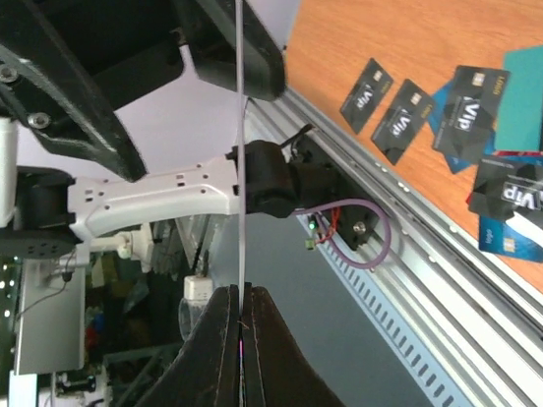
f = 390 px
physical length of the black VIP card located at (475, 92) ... 0.085 m.
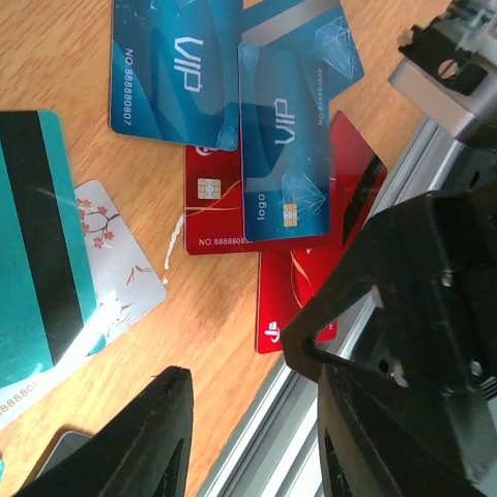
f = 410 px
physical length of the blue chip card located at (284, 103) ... 0.086 m.
